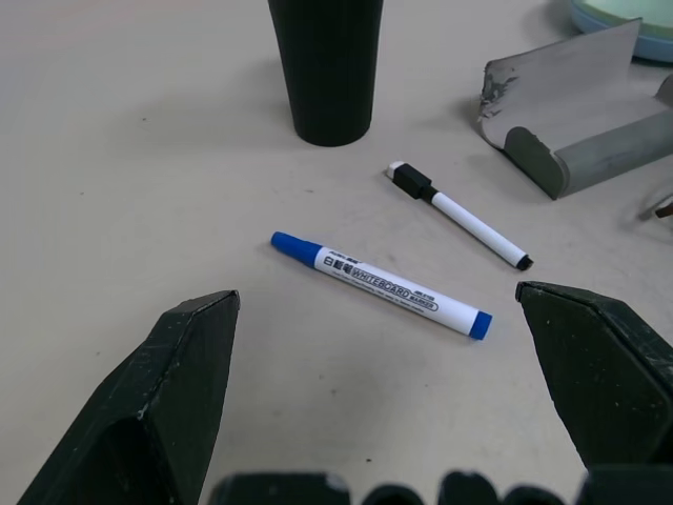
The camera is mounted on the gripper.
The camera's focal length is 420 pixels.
In the real scene, the spot at (428,325) and the spot at (492,169) are separated by 11 centimetres, point to point.
The spot at (428,325) is at a depth of 18 centimetres.
The distance of the spot at (548,113) from the spot at (469,103) is about 5 centimetres.
From the viewpoint of this photo, the spot at (548,113) is 25 centimetres away.
The scene depth at the spot at (266,403) is 16 centimetres.
The distance between the camera and the spot at (469,103) comes out to 27 centimetres.
